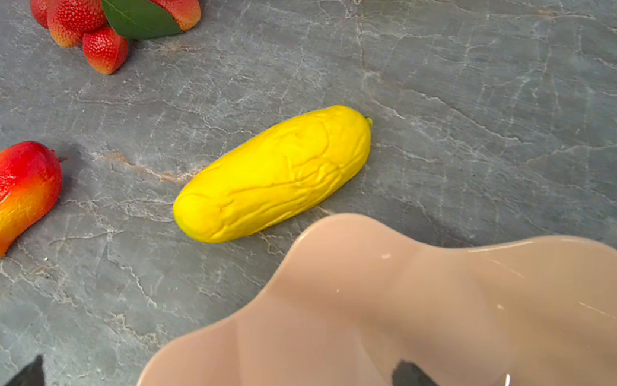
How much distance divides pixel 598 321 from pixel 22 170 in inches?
11.68

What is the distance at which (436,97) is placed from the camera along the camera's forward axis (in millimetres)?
287

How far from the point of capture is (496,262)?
190mm

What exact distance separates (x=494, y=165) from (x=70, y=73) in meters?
0.320

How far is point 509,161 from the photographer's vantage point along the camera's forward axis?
0.270 metres

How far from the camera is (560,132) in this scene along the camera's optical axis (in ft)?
0.907

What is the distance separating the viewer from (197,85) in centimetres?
29.4

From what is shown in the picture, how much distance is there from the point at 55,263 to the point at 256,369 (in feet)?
0.513

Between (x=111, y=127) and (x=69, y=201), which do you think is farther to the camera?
(x=111, y=127)

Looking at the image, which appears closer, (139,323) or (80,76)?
(139,323)

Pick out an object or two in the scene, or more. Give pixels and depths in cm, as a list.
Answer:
- fruit bowl [507, 309]: 19.6 cm

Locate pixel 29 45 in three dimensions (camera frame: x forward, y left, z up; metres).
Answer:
(0.314, 0.257, 0.128)

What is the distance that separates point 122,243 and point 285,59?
17.3 cm

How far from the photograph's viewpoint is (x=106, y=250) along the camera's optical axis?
0.808 feet

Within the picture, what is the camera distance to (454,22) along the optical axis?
310 millimetres

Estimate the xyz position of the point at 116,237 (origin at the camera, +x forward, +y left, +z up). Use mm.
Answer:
(250, 128, -28)

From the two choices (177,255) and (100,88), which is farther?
(100,88)

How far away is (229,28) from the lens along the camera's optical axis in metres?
0.314
